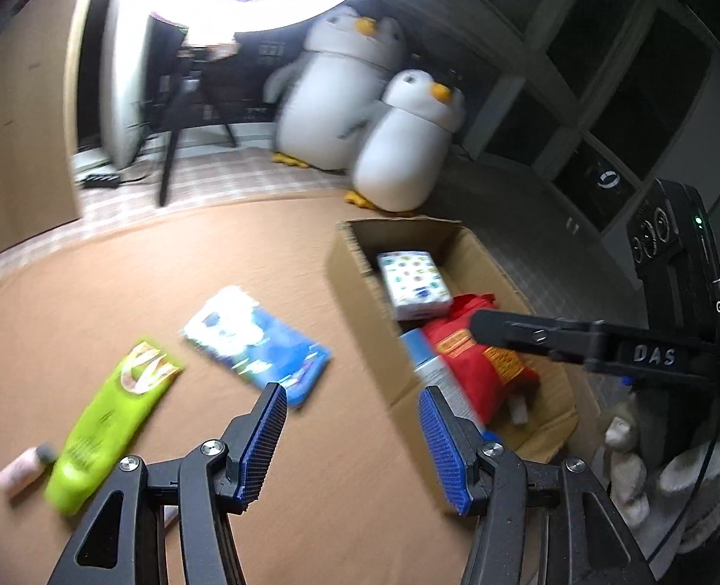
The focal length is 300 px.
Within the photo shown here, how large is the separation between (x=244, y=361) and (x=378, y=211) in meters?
0.303

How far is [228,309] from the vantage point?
0.245 meters

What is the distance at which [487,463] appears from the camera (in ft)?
0.209

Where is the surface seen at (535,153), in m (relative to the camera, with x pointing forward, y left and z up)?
(1.215, -0.902, 0.721)

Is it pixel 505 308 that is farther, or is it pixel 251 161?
pixel 251 161

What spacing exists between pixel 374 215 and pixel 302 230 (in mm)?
124

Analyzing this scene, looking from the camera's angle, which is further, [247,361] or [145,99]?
[145,99]

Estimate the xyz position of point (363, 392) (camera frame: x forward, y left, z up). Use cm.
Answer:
(24.8, -0.3, -8.7)

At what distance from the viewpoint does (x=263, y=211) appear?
351mm

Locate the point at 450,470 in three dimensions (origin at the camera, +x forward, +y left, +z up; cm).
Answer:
(6.9, -2.5, -4.9)

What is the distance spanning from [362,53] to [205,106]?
0.269 m

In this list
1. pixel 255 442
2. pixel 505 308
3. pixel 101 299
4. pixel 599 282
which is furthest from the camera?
pixel 599 282

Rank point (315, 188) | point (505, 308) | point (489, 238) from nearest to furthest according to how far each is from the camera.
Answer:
1. point (505, 308)
2. point (315, 188)
3. point (489, 238)

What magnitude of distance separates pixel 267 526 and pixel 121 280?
0.255 m

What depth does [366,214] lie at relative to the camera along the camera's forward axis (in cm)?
42.2

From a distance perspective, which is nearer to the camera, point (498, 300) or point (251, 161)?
point (498, 300)

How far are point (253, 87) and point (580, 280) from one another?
33.74 inches

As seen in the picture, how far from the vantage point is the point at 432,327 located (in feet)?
0.939

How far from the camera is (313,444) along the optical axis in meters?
0.205

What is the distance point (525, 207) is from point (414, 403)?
817 millimetres

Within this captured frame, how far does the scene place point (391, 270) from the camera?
305 millimetres

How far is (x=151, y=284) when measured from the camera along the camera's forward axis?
0.771ft

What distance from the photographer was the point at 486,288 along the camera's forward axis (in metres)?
0.343
